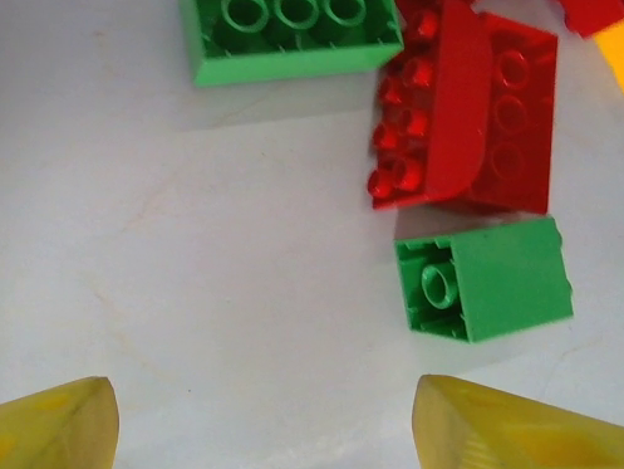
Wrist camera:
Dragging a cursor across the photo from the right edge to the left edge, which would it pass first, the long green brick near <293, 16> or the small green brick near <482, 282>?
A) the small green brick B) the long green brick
A) the small green brick
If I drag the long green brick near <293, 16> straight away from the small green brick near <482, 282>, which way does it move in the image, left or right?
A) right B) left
B) left
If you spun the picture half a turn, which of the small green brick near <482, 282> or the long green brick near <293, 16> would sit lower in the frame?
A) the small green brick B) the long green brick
B) the long green brick
